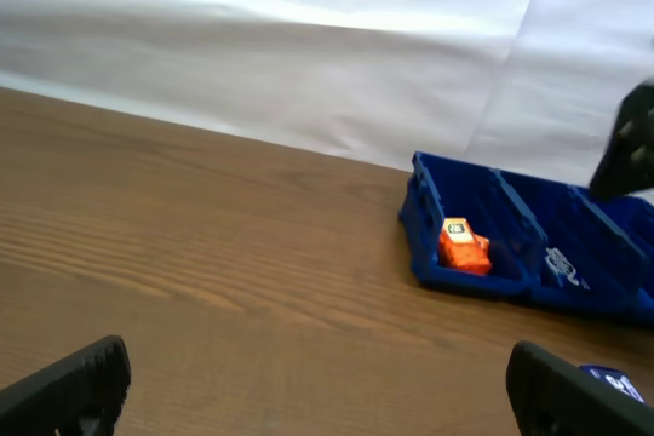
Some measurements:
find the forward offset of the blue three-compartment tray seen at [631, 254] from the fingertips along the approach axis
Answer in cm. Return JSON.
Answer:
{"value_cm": 26.2}
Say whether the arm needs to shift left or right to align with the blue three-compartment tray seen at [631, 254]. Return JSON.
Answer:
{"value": "right"}
